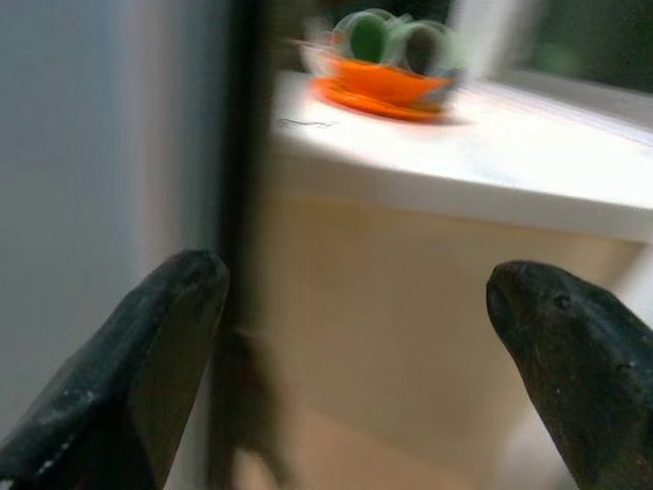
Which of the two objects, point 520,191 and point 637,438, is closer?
point 637,438

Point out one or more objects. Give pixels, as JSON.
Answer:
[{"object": "orange plate", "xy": [383, 89]}, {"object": "white counter", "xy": [481, 163]}]

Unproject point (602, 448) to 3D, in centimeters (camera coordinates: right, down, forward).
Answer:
(4.4, 3.4, 6.5)

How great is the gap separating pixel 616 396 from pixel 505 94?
90.0 centimetres

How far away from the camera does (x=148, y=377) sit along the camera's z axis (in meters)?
0.062

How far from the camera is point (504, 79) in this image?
859mm

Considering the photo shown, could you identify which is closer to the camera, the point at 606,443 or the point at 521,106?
the point at 606,443

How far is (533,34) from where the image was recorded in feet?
2.705

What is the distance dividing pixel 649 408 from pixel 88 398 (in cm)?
7.6

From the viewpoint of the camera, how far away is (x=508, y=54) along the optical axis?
2.773 ft

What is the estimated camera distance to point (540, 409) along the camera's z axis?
0.081 meters

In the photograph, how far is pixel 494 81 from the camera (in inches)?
34.55

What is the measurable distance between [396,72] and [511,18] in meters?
0.423

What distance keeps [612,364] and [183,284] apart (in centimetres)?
7.3

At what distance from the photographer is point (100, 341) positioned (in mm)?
62

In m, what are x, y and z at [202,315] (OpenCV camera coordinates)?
(-0.026, 0.016, 0.084)

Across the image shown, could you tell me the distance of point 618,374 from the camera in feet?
0.198

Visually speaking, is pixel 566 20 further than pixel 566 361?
Yes
